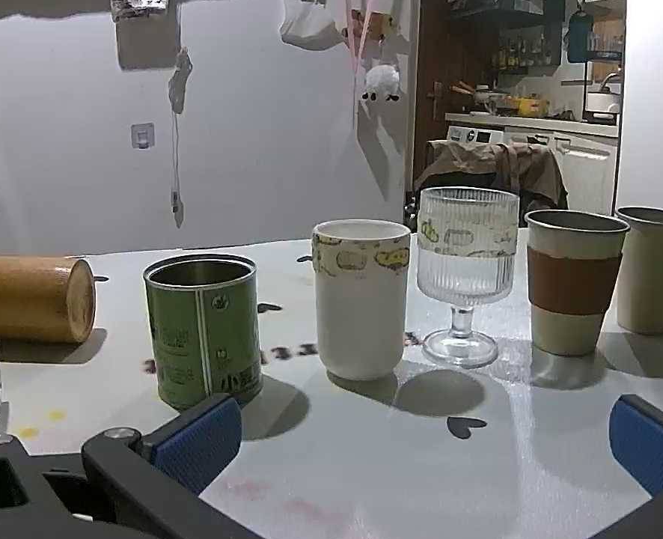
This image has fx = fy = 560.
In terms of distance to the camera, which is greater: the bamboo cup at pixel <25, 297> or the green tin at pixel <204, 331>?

The bamboo cup lies farther out.

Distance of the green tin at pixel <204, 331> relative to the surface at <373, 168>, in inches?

Roughly 42.4 inches.

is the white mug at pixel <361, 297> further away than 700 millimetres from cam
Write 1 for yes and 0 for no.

0

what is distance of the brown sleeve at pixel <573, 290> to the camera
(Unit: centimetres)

About 37.1 centimetres.

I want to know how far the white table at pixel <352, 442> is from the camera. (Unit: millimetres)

Roughly 297 millimetres.

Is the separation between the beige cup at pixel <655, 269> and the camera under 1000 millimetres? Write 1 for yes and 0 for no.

1

